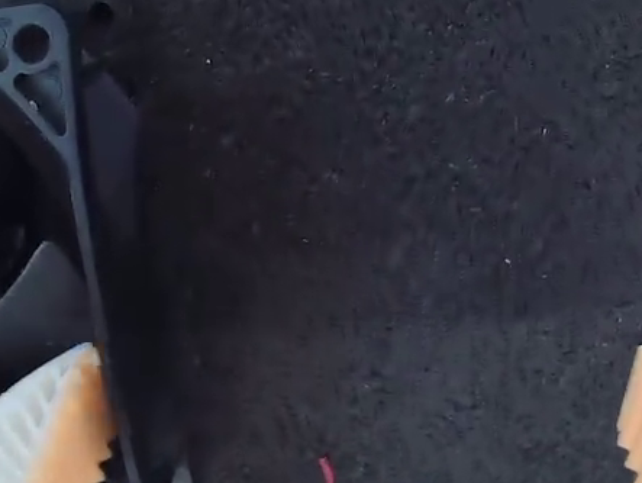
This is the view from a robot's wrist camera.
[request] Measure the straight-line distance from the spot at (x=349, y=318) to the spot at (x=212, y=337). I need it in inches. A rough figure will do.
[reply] 1 inch
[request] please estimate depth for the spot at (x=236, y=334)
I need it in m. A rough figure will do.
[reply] 0.13 meters
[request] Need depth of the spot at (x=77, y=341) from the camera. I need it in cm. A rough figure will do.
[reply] 10 centimeters
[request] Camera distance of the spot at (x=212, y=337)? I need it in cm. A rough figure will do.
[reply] 13 centimeters
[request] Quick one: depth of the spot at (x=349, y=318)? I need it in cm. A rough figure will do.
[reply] 13 centimeters
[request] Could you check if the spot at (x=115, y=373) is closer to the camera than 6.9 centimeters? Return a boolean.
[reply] false
